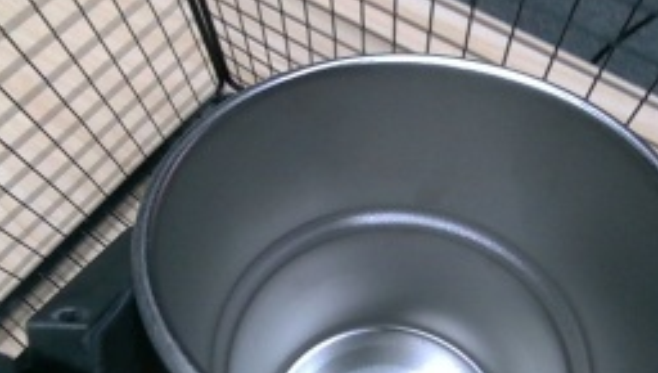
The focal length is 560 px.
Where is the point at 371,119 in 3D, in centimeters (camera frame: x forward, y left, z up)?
(9.7, -0.7, 1.1)

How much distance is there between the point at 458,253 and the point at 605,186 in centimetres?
3.7

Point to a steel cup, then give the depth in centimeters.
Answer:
(420, 281), 12.0 centimeters

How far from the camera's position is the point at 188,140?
0.269 ft

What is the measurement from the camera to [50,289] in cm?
24.9

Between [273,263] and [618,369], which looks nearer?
[618,369]

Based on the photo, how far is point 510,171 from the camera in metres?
0.094

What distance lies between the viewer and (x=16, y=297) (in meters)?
0.248

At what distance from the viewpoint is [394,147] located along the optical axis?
10.1cm

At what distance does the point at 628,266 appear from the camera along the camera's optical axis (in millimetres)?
79

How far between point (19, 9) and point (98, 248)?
0.178 meters

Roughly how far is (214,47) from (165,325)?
0.742 ft

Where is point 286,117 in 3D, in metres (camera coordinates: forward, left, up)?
(0.092, 0.007, 0.011)

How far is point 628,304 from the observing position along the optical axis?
78mm

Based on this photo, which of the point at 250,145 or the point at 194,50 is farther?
the point at 194,50

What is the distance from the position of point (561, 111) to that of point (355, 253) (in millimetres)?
51

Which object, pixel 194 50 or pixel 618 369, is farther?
pixel 194 50

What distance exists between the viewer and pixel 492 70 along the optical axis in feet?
0.286
